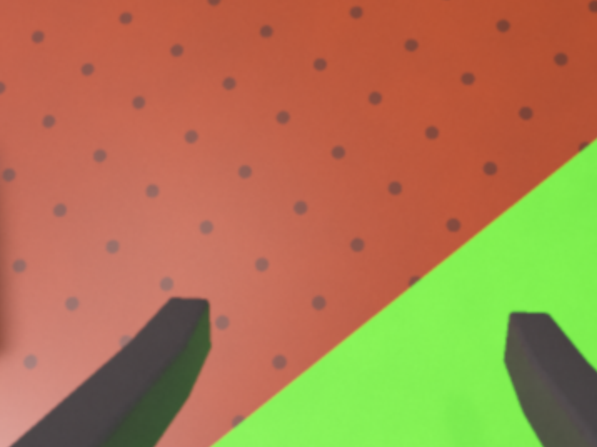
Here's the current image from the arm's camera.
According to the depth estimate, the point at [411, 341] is 30 centimeters from the camera.
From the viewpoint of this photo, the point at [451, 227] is 30 centimeters away.
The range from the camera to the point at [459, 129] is 31 centimeters.
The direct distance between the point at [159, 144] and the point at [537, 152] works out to 17 centimeters.
